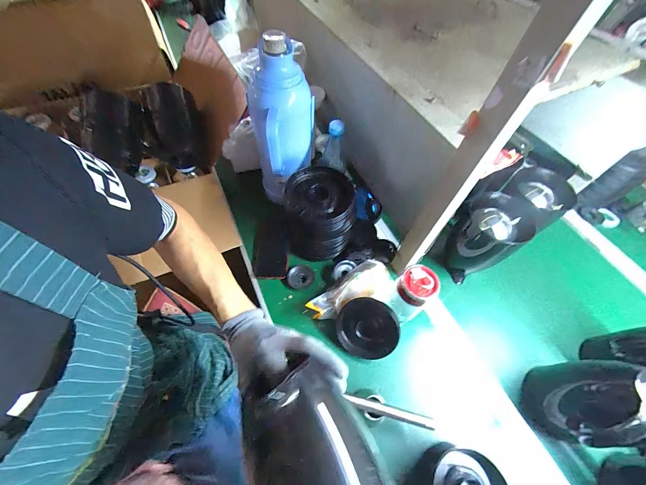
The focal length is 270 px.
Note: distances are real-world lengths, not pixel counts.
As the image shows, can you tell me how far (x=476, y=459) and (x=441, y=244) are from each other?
0.42 m

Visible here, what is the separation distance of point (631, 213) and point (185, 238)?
3.894 ft

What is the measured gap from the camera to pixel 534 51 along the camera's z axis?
0.872 feet

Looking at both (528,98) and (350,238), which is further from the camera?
(350,238)

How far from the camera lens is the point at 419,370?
0.55 m

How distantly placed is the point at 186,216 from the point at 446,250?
56.8 cm

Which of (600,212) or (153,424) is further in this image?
(600,212)

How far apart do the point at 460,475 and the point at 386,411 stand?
141mm

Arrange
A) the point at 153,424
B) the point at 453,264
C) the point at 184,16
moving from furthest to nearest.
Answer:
1. the point at 184,16
2. the point at 453,264
3. the point at 153,424

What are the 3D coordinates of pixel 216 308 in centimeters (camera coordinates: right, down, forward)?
(-15.2, 9.4, 38.8)

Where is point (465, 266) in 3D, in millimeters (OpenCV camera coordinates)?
(337, 57, 643)

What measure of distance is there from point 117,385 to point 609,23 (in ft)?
5.67

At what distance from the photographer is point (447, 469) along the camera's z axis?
0.44 meters

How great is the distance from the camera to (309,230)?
0.57 meters

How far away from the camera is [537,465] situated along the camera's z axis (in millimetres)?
472

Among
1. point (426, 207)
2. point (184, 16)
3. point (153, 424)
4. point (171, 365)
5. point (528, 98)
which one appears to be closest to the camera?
point (528, 98)

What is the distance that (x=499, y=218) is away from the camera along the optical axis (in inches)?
22.75

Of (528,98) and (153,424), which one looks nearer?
(528,98)

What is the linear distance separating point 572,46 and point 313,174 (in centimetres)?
41.3

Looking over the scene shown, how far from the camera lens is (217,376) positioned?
1.550ft

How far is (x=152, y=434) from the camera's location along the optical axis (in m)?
0.38

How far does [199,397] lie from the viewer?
0.43 meters

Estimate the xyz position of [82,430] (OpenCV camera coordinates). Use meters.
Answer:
(-0.227, 0.178, 0.258)
